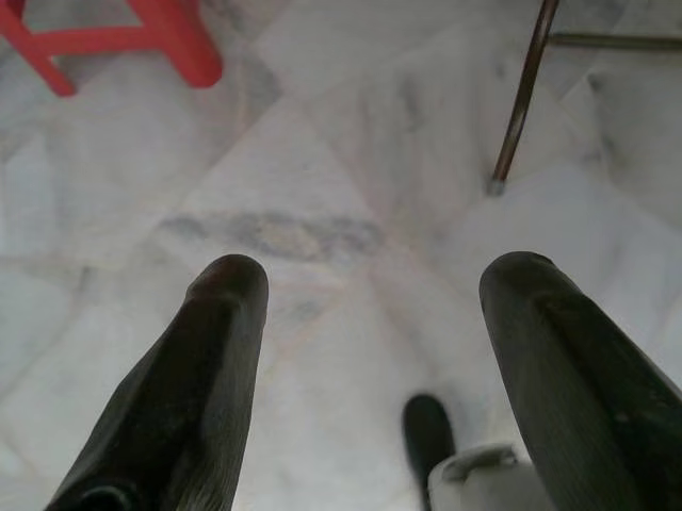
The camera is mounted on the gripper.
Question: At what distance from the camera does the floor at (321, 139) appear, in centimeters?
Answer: 73.3 cm

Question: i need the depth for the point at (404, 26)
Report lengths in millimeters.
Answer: 822 mm

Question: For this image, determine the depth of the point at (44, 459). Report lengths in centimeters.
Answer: 65.2 cm

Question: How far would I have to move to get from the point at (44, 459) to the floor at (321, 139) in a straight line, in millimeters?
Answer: 661 mm

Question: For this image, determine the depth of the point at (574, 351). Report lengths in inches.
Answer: 2.6 in

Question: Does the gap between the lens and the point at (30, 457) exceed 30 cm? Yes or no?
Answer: Yes

